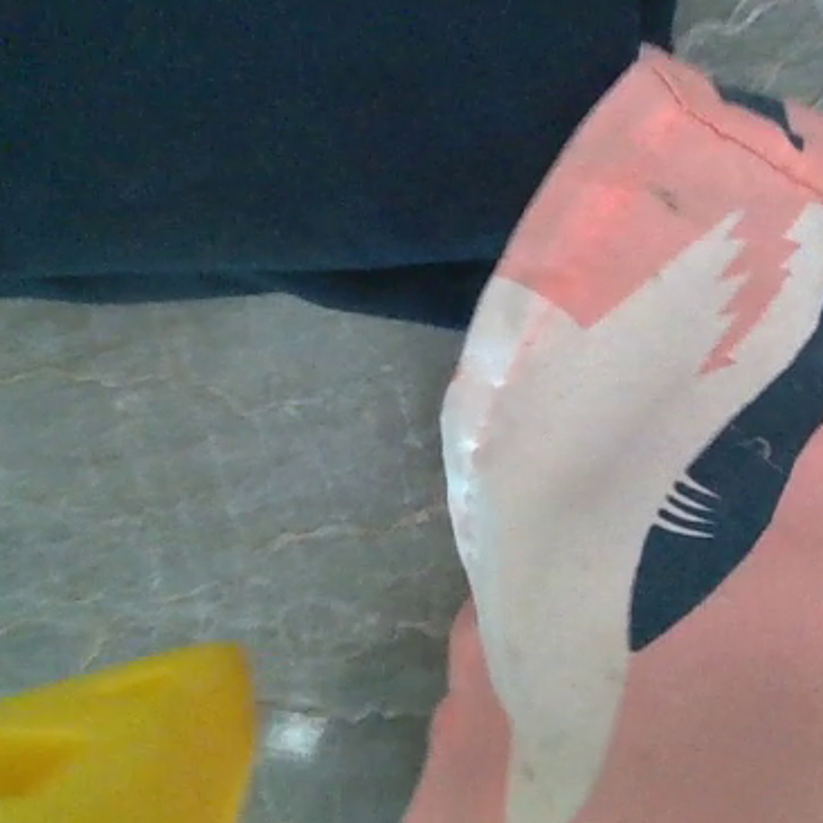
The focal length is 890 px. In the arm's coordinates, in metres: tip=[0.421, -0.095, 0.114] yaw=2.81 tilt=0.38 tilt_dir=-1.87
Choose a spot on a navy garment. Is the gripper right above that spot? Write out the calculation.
Navy garment: at (230, 19)
Spot straight below the gripper: (552, 474)
Error right in the image ≈ -0.055 m
Error up in the image ≈ 0.087 m
Image right, in the arm's axes = (cos(yaw), sin(yaw)) = (cos(2.81), sin(2.81)) = (-0.946, 0.326)
Image up, in the arm's axes = (-sin(yaw), cos(yaw)) = (-0.326, -0.946)
Move = error right × image right + error up × image up = -0.055 × (-0.946, 0.326) + 0.087 × (-0.326, -0.946) = (0.024, -0.100) m
Target = tip + move = (0.421, -0.095) + (0.024, -0.100) = (0.445, -0.195) m
Distance to move = √(0.024² + (-0.100)²) = 0.103 m
Lined up (within 0.02 m)? 0.103 ≥ 0.02, so no
